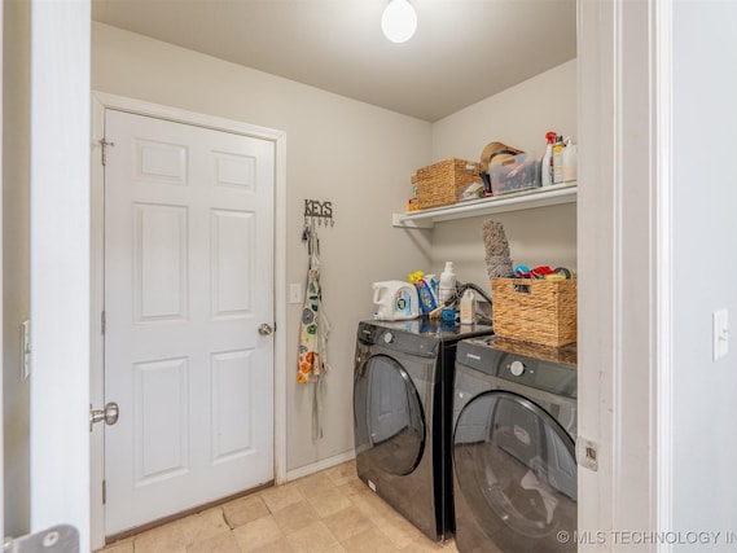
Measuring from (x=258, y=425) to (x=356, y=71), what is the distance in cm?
204

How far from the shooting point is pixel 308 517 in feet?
6.39

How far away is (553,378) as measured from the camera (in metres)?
1.26

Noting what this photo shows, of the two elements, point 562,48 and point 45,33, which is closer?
point 45,33

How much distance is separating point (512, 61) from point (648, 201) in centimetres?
173

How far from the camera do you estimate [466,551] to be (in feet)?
5.22

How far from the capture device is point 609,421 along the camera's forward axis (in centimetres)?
67

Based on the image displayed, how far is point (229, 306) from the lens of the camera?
210 centimetres

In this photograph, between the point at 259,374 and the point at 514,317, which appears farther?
the point at 259,374

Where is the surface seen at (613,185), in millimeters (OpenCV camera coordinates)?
(424, -157, 657)

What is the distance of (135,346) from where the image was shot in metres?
1.88

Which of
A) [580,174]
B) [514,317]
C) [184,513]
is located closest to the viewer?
[580,174]

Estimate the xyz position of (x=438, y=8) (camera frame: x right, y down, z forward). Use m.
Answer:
(0.29, -1.12, 1.60)

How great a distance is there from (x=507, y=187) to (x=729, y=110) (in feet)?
3.62

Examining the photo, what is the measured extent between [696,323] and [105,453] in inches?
89.3

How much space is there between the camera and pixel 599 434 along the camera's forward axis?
69 cm

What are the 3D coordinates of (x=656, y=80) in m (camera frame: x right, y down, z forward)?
(0.47, -0.32, 0.62)

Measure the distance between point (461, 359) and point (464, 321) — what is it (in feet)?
1.81

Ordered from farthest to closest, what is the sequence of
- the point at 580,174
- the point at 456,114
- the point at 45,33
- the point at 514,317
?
1. the point at 456,114
2. the point at 514,317
3. the point at 580,174
4. the point at 45,33

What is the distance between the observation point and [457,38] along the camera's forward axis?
1803 mm

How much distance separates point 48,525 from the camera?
0.37 metres

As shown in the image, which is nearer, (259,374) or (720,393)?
(720,393)

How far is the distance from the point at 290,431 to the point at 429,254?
152 cm
